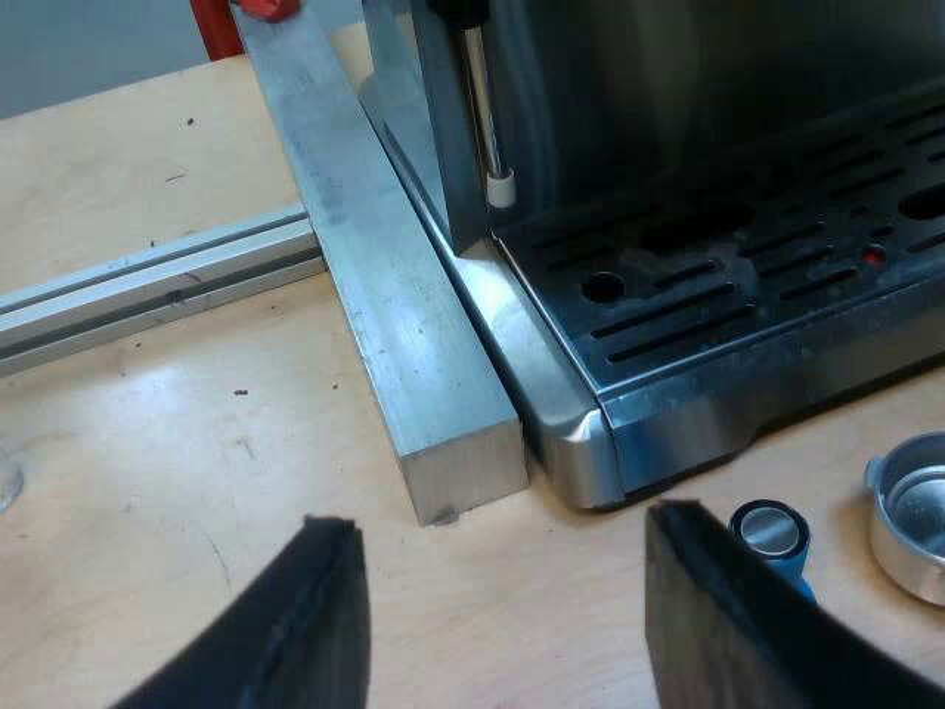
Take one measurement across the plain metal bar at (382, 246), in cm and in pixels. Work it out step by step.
True span ≈ 5.0 cm
Edge pixels: (328, 266), (424, 231)
Apparent span = √((424 − 328)² + (266 − 231)²) = 102 px
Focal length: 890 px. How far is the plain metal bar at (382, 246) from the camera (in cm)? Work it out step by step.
Depth = focal length × true span ÷ apparent span = 890 × 5.0 ÷ 102 = 43.6 cm
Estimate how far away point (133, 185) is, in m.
0.584
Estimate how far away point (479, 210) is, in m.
0.416
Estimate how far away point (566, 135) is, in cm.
40.2
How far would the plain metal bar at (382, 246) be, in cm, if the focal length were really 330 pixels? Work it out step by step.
Depth = focal length × true span ÷ apparent span = 330 × 5.0 ÷ 102 = 16.2 cm
